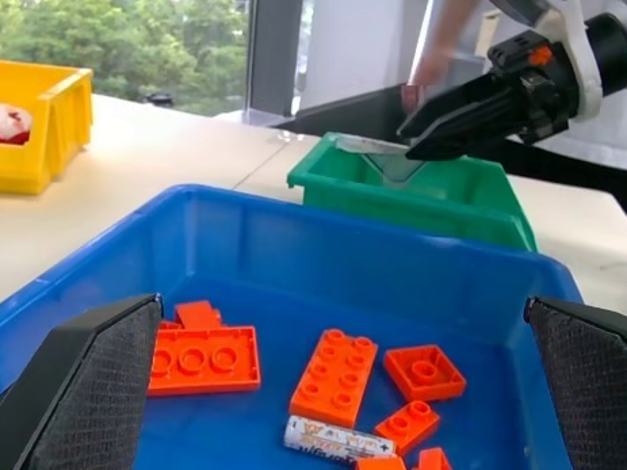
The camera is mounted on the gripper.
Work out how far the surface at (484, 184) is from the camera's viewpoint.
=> Around 41.2 centimeters
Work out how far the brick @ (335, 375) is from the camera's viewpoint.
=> Around 25.8 centimeters
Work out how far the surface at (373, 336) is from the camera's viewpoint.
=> Around 30.8 centimeters
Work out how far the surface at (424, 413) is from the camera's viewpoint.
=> Around 23.9 centimeters
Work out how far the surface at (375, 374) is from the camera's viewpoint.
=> Around 27.6 centimeters
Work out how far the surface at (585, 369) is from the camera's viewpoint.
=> Around 8.1 centimeters
